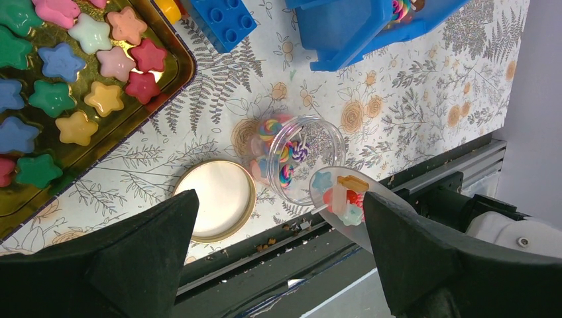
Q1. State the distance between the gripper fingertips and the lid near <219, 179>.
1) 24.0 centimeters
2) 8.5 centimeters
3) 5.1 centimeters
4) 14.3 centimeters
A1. 4

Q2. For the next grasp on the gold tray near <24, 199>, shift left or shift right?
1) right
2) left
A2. 2

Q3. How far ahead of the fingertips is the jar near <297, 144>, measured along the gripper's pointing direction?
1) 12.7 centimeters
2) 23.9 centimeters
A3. 1

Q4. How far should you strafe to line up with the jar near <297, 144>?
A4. right by 1.8 centimeters

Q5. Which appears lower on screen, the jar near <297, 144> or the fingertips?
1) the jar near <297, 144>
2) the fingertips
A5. 2

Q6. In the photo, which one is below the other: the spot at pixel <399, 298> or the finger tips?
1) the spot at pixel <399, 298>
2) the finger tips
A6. 1

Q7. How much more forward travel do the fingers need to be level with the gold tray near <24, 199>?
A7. 2.2 centimeters

